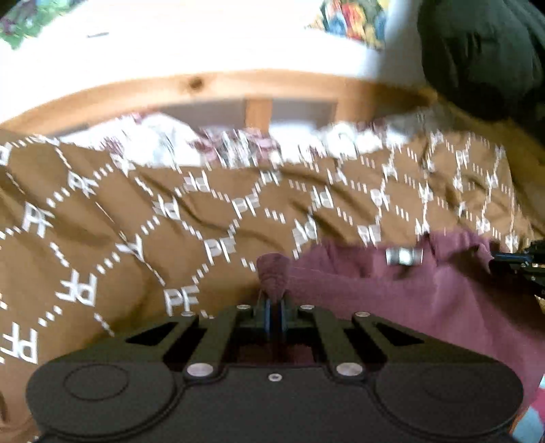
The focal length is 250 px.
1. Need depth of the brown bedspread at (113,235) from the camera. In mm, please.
I'd estimate 191 millimetres.
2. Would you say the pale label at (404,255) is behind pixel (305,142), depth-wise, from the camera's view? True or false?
False.
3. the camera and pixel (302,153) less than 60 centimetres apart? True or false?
True.
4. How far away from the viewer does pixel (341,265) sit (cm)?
Approximately 26 centimetres.
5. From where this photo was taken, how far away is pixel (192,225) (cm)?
Approximately 27 centimetres.
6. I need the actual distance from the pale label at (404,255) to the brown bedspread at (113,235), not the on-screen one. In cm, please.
approx 30 centimetres
